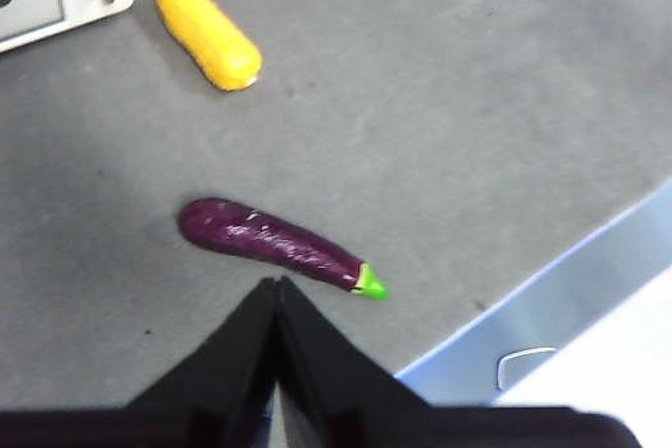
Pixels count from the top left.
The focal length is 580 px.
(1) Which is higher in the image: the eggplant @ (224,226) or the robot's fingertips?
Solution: The eggplant @ (224,226).
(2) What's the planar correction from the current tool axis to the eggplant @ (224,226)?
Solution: Left by 4.0cm and down by 11.3cm.
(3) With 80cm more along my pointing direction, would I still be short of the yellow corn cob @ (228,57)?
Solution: No.
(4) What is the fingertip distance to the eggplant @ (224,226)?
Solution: Approx. 31.2cm.
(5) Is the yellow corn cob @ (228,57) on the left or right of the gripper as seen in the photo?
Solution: Left.
